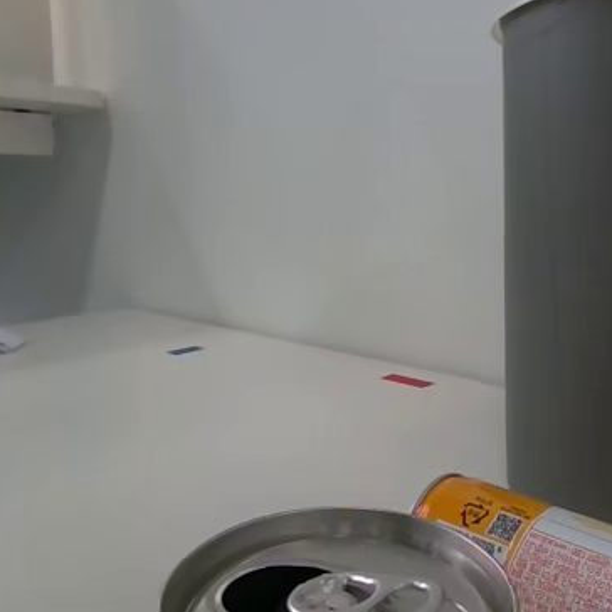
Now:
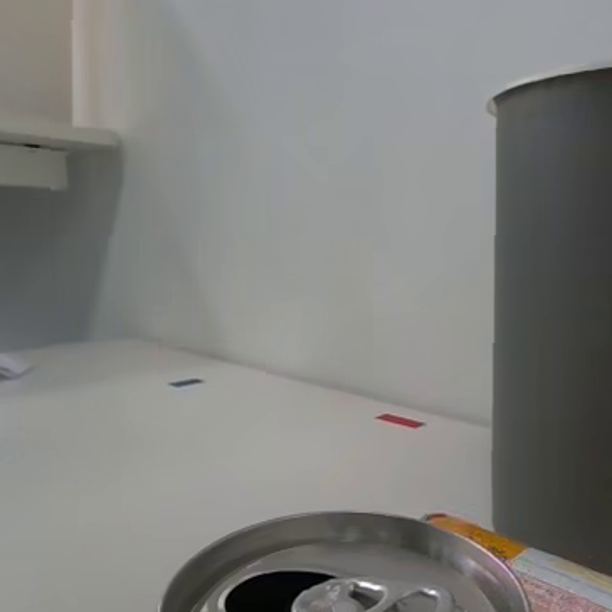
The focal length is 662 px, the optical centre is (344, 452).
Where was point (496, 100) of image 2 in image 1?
[503, 21]
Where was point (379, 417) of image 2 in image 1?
[384, 378]
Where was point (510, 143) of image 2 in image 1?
[519, 70]
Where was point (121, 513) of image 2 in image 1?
[122, 486]
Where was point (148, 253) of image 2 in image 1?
[140, 218]
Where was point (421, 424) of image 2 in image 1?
[429, 383]
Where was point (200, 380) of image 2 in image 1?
[199, 348]
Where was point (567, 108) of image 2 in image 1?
[583, 23]
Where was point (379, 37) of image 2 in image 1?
out of view
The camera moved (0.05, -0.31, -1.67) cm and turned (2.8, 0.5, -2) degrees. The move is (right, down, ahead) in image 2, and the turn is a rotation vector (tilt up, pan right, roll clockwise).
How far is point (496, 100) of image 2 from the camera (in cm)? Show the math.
In image 1: (503, 21)
Lens distortion: small
With the camera's turn undone = (503, 21) rotated by (-2.8, -0.5, 2) degrees = (506, 72)
Parallax in y = 72 - 100 = -28 px
Pixels from centre = 72 - 452 = -380 px
Depth = (focal length * move down - pixels from centre * move ahead) / parallax = (662 * (-0.31) - (-380) * (-1.67)) / (-28) = (-205.22 - 634.6) / (-28) = -839.82 / (-28) = 30.0 cm
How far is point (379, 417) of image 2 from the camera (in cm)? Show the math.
In image 1: (384, 378)
Lens distortion: small
With the camera's turn undone = (384, 378) rotated by (-2.8, -0.5, 2) degrees = (380, 412)
Parallax in y = 412 - 417 = -5 px, too small to triangulate
Estimated depth: about 59.6 cm
